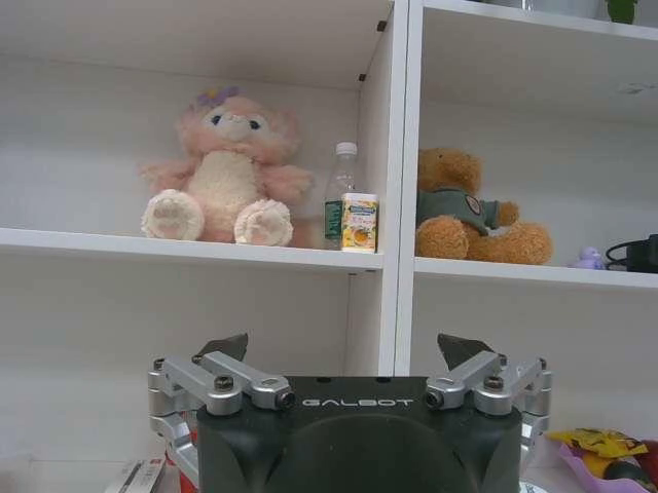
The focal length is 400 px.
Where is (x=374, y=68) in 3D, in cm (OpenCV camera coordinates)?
(7.6, -27.9, 61.5)

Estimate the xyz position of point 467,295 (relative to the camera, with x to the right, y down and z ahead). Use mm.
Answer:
(261, 84, 737)

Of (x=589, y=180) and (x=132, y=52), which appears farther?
(x=589, y=180)

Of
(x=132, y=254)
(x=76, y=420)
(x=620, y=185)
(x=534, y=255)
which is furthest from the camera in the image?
(x=620, y=185)

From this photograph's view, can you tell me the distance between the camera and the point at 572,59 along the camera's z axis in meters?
0.610

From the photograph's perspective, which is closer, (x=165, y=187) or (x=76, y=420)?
(x=165, y=187)

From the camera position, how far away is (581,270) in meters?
0.513

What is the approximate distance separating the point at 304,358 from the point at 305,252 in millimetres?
291

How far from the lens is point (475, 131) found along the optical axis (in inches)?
30.51

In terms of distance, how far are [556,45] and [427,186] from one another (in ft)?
0.888

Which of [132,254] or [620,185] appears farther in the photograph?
[620,185]

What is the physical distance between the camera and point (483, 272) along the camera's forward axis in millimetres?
495

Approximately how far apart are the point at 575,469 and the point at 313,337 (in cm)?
46.7

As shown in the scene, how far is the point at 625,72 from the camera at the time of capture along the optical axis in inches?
25.06

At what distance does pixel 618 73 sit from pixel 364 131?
416 millimetres

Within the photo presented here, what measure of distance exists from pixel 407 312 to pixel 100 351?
510mm

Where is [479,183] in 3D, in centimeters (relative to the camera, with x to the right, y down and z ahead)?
(25.7, -11.0, 66.7)

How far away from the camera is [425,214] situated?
2.088ft

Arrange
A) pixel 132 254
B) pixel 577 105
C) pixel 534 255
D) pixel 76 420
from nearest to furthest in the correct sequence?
1. pixel 132 254
2. pixel 534 255
3. pixel 76 420
4. pixel 577 105

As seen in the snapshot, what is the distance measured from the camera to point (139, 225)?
682mm

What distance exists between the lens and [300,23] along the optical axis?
1.849 ft

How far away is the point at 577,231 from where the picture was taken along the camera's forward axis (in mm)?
786

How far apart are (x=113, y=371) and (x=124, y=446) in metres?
0.123
